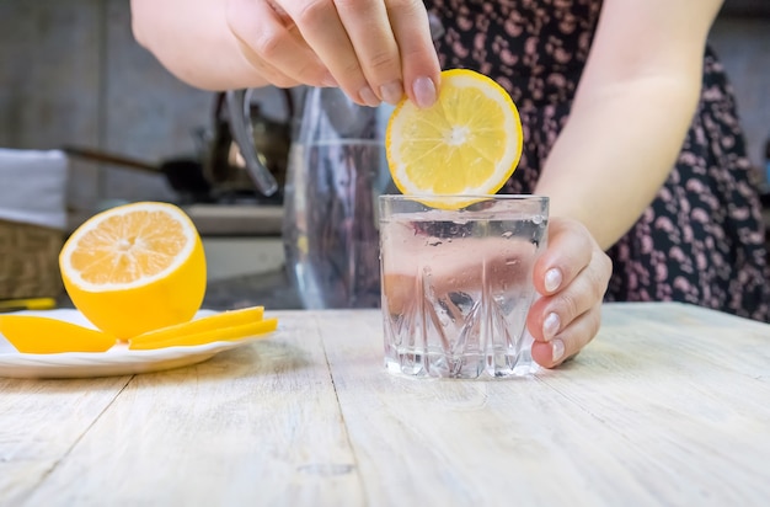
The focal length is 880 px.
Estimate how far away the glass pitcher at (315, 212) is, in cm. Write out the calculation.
Endpoints: (310, 88), (310, 308)
Actual span ≈ 25.8 cm
Apparent span = 308 - 88 = 220 px
Depth = focal length · actual span / apparent span = 880 · 25.8 / 220 = 103.2 cm
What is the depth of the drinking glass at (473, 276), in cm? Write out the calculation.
Endpoints: (462, 196), (462, 378)
Actual span ≈ 12.6 cm
Apparent span = 378 - 196 = 182 px
Depth = focal length · actual span / apparent span = 880 · 12.6 / 182 = 60.9 cm
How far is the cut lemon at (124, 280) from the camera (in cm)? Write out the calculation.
Endpoints: (59, 268), (207, 268)
Actual span ≈ 12.1 cm
Apparent span = 207 - 59 = 148 px
Depth = focal length · actual span / apparent span = 880 · 12.1 / 148 = 71.9 cm
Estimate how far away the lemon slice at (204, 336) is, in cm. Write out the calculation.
Endpoints: (130, 349), (277, 321)
Actual span ≈ 10.6 cm
Apparent span = √((277 - 130)² + (349 - 321)²) = 150 px
Depth = focal length · actual span / apparent span = 880 · 10.6 / 150 = 62.2 cm
